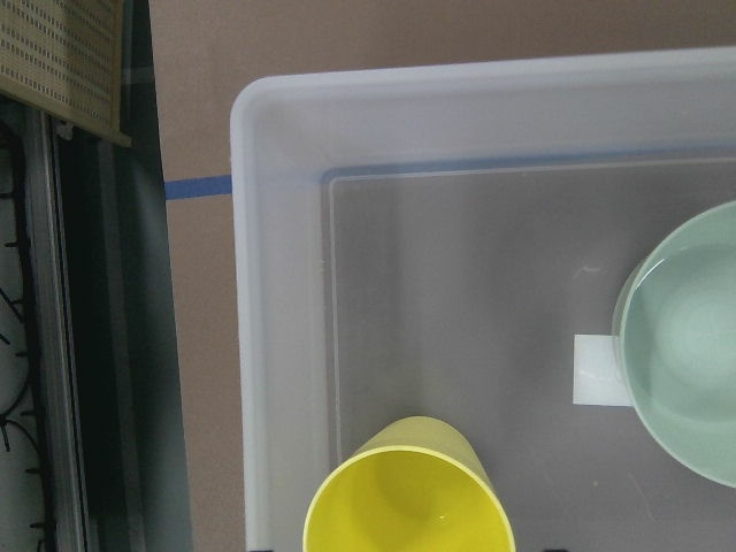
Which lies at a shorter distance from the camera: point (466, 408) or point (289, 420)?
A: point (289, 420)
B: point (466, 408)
A
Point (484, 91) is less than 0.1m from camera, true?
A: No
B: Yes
A
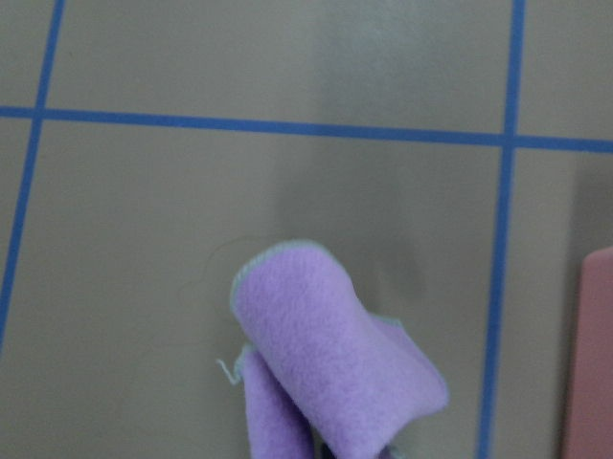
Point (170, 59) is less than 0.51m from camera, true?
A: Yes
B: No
A
